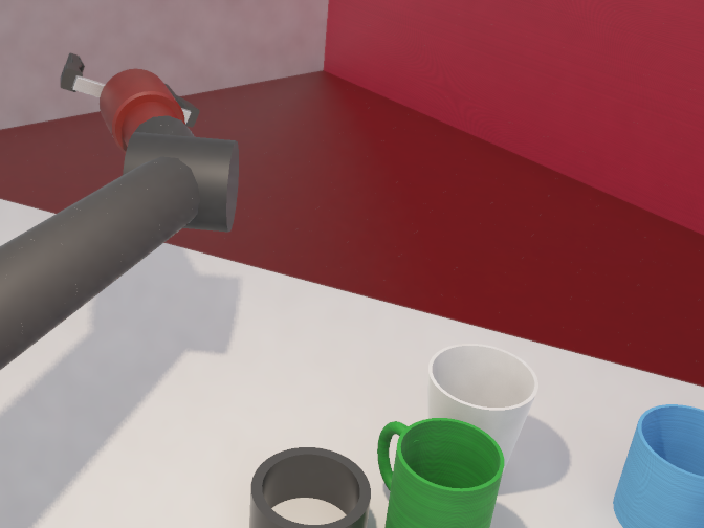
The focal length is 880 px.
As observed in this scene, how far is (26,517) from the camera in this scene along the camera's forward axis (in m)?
0.686

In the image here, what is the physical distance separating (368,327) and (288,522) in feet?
1.148

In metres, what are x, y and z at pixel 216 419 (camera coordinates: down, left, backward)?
(0.144, 0.126, -0.809)

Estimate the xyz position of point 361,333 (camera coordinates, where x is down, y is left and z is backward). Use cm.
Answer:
(7.6, -1.1, -95.4)

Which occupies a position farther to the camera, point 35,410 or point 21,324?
point 35,410

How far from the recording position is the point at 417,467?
2.287 feet

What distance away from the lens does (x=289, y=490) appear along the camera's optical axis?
72.4 centimetres

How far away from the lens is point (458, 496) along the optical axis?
615 mm

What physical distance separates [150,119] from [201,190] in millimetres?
110

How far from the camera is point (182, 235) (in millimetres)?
2910

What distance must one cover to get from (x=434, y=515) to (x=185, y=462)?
0.790 feet

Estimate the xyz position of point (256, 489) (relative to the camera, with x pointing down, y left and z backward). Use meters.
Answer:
(0.173, 0.074, -0.669)

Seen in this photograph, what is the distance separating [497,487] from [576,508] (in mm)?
154

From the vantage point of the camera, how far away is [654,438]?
0.764m

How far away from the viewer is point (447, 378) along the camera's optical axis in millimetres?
764

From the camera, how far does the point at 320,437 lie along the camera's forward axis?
2.627 ft

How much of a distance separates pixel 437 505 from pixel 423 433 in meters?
0.071

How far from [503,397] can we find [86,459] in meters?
0.365

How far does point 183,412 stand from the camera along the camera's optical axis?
81.3 cm
